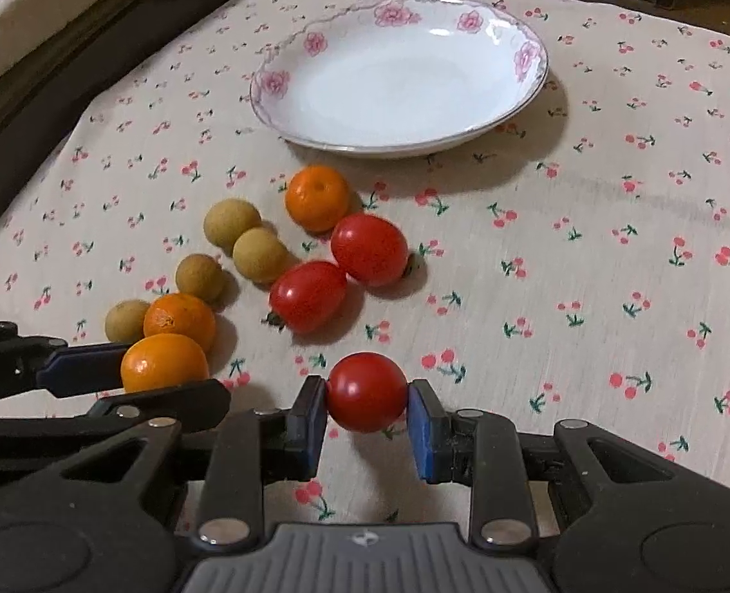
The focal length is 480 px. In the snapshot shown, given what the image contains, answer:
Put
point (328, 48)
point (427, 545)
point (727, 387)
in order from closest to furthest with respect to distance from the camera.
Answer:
point (427, 545) < point (727, 387) < point (328, 48)

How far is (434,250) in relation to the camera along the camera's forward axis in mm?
229

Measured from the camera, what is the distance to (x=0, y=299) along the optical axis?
26.8cm

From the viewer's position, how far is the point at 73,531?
5.0 cm

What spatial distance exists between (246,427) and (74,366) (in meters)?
0.106

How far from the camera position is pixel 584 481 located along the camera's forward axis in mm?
67

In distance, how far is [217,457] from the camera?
0.077 m

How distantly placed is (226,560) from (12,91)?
44.0cm

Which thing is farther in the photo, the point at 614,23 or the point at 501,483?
the point at 614,23

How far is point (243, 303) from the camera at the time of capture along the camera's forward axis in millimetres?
234

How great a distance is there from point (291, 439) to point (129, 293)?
19.5cm

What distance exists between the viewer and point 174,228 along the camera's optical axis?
271 mm

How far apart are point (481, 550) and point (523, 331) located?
15.3 cm

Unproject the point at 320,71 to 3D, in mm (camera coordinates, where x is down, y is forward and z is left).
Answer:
(-158, 311, 31)

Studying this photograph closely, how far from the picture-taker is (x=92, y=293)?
25.6 cm

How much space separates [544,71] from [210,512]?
0.867ft

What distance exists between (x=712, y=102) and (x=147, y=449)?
361 millimetres

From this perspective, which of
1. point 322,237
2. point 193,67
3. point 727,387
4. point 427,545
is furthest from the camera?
point 193,67

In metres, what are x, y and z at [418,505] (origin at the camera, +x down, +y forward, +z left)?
(0.080, 0.171, -0.020)

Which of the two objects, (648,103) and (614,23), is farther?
(614,23)

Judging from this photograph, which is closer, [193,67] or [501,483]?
[501,483]

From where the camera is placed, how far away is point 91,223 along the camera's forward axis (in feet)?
0.944

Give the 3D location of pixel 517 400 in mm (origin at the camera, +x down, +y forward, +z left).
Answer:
(42, 185, -62)
